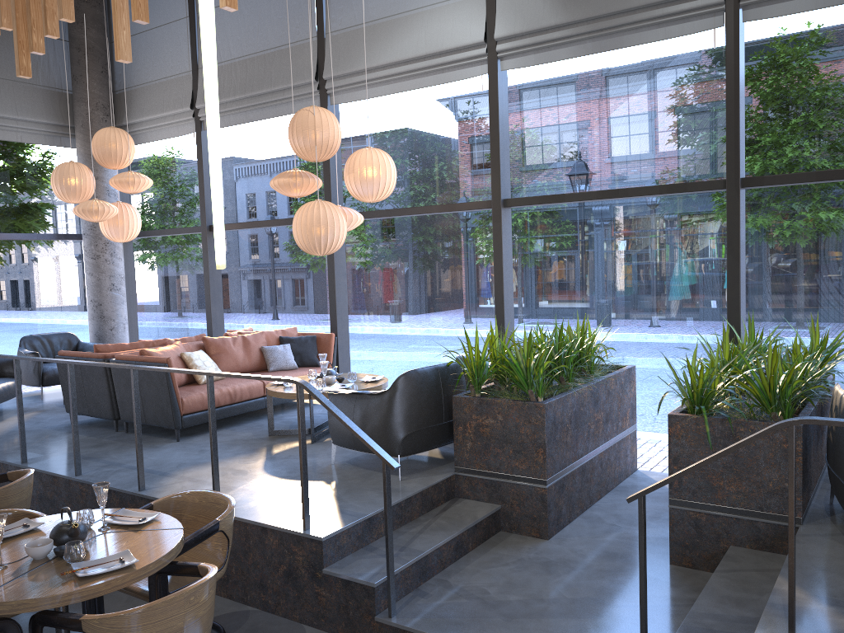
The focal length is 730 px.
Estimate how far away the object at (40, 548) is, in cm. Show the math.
Edge pixels: (24, 546), (53, 546)
Real span ≈ 12.9 cm
Span in pixels = 53 - 24 = 29 px
Depth = focal length * real span / span in pixels = 730 * 12.9 / 29 = 324.7 cm
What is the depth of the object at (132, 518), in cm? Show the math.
Edge pixels: (105, 516), (154, 519)
Real span ≈ 25.3 cm
Span in pixels = sqrt((154 - 105)^2 + (519 - 516)^2) = 49 px
Depth = focal length * real span / span in pixels = 730 * 25.3 / 49 = 376.9 cm
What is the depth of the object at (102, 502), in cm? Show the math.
Edge pixels: (101, 481), (100, 531)
Real span ≈ 24.4 cm
Span in pixels = sqrt((101 - 100)^2 + (531 - 481)^2) = 50 px
Depth = focal length * real span / span in pixels = 730 * 24.4 / 50 = 356.2 cm
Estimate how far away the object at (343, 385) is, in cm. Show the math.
Edge pixels: (327, 386), (353, 387)
Real span ≈ 22.1 cm
Span in pixels = sqrt((353 - 327)^2 + (387 - 386)^2) = 26 px
Depth = focal length * real span / span in pixels = 730 * 22.1 / 26 = 620.5 cm
